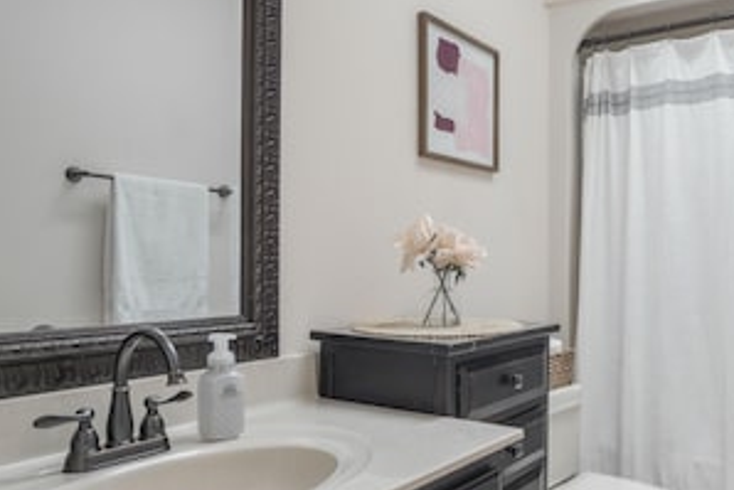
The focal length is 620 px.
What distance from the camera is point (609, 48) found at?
92.3 inches

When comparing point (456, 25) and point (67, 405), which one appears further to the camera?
point (456, 25)

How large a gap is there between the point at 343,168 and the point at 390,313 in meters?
0.42

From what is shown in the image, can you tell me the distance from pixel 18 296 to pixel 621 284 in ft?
5.88

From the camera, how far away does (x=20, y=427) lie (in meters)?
1.15

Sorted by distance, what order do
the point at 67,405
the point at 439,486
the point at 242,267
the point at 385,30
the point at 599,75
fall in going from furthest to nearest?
the point at 599,75, the point at 385,30, the point at 242,267, the point at 67,405, the point at 439,486

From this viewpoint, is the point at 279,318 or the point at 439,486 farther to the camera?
the point at 279,318

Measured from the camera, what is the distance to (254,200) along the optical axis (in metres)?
1.45

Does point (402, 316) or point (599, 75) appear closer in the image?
point (402, 316)

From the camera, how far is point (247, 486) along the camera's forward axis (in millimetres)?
1164

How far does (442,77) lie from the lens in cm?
193

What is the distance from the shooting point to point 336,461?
1.09 meters

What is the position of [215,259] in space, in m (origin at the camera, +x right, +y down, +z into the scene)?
(-0.28, 0.03, 1.41)

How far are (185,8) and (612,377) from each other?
177 centimetres

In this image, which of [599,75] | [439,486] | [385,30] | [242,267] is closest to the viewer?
[439,486]

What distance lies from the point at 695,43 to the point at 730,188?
556 millimetres

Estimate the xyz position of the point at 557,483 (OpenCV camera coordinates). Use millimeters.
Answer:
(615, 771, 1880)

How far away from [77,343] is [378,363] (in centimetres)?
55

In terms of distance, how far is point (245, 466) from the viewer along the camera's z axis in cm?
117

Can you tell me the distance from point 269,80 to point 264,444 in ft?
2.55

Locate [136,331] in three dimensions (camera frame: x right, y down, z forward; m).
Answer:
(-0.37, 0.15, 1.20)

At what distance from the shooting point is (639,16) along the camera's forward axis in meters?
2.30

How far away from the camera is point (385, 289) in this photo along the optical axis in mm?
1752
